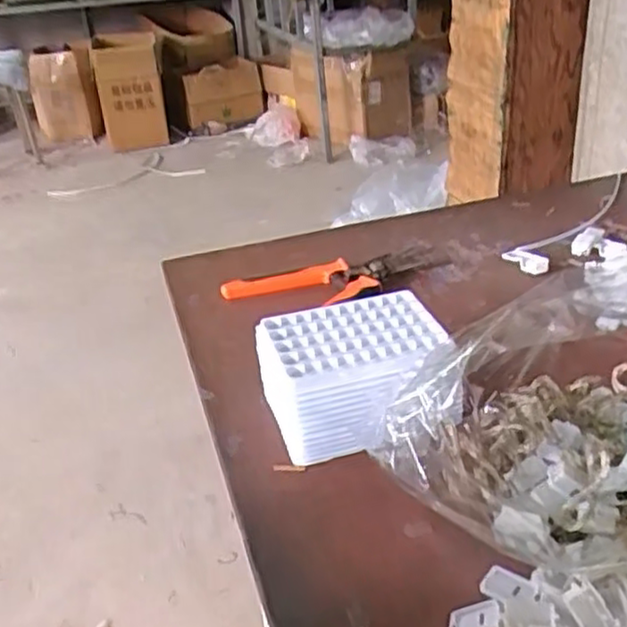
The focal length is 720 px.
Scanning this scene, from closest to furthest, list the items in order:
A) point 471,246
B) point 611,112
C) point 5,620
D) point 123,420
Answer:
point 471,246, point 5,620, point 611,112, point 123,420

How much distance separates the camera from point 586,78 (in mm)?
1372

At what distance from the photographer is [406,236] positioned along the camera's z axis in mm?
831

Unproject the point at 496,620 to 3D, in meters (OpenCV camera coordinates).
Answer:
(0.095, 0.159, 0.376)

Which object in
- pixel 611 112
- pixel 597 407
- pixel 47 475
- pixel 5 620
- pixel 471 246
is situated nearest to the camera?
pixel 597 407

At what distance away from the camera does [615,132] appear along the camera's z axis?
1.41 meters

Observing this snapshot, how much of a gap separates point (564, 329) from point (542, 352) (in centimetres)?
2.9

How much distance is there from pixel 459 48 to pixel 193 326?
110.2 cm

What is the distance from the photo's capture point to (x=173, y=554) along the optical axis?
4.594ft

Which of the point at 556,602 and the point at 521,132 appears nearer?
the point at 556,602

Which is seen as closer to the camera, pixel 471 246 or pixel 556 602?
pixel 556 602

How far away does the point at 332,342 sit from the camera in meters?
0.52

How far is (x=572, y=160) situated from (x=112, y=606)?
122.0 centimetres

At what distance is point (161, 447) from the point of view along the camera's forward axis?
5.536 ft

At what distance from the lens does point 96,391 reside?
6.346 ft

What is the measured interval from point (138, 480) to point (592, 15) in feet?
4.36

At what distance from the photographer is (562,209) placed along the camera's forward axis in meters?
0.86

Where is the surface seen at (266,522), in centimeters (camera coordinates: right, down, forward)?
(-3.0, 13.3, 46.2)

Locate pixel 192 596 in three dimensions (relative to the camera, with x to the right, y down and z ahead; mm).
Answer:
(-218, 509, 1320)

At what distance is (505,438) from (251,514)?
171mm

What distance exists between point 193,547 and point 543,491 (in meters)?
1.10

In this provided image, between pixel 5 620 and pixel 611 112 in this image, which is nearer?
pixel 5 620

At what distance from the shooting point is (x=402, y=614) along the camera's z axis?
398 mm
